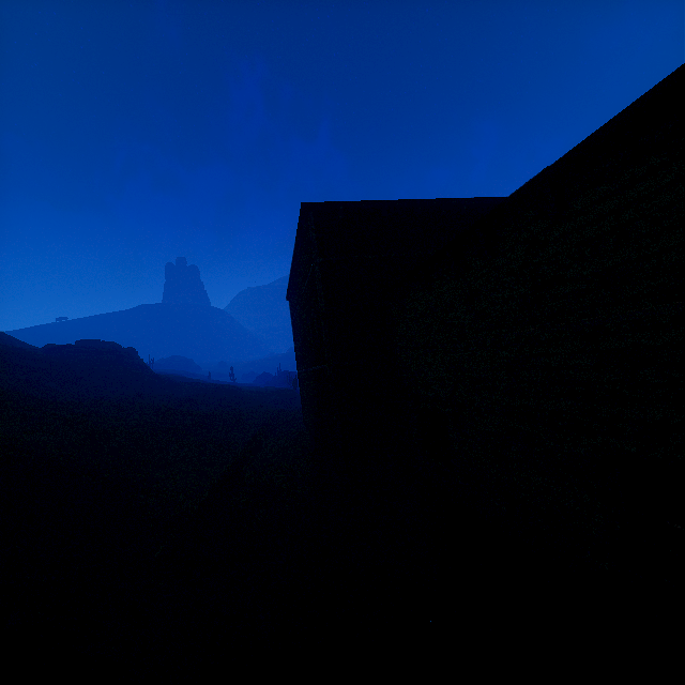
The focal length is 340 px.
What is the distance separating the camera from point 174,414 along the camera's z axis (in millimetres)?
29875

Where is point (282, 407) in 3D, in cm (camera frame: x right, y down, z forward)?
(-870, 931, 4925)

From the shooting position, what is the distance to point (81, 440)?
680 inches

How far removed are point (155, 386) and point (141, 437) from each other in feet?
96.1

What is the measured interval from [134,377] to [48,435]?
33.7 meters

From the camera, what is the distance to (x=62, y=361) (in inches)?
1689

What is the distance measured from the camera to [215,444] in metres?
24.8

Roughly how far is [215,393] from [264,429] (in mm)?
22137

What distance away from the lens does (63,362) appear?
4225 centimetres

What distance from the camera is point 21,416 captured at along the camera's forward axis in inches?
736

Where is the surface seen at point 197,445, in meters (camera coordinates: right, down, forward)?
(-9.82, 6.99, 23.19)

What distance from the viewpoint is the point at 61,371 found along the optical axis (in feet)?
125

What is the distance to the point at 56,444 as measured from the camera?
15.5 meters

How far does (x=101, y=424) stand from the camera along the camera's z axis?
2136 centimetres

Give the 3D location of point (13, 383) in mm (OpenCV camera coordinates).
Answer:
(-29173, 3653, 30359)
